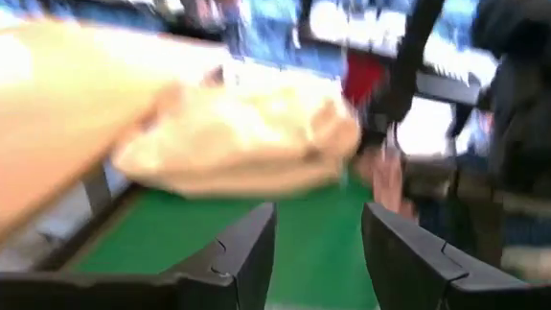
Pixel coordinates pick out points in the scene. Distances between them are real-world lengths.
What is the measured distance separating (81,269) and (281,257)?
0.821 ft

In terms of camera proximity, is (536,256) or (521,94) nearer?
(521,94)

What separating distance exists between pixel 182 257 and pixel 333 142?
1.041 feet

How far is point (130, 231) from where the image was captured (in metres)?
0.434

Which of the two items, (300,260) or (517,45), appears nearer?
(517,45)

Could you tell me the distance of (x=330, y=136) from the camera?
0.552 m

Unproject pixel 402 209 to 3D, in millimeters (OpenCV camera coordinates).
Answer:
(206, 88, 492)

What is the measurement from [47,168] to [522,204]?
1.919 feet

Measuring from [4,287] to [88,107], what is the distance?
2.309ft

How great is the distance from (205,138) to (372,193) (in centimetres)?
31.7

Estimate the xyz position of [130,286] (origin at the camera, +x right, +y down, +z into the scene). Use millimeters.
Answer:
(-17, 15, 36)

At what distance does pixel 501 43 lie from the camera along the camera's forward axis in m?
0.257

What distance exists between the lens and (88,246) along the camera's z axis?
0.406 metres

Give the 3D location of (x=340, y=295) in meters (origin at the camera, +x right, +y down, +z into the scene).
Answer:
(0.084, 0.180, 0.390)

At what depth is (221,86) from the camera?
67.3 cm

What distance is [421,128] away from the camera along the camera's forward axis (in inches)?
32.87

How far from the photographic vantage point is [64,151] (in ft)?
1.692

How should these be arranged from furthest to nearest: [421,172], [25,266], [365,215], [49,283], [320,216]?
[320,216], [25,266], [421,172], [365,215], [49,283]

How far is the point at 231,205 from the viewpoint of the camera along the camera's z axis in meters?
0.502

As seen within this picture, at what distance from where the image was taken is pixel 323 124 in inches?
22.25

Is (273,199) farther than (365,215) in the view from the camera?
Yes

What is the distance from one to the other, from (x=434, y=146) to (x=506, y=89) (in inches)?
21.59

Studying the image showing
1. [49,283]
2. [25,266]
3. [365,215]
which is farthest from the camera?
[25,266]
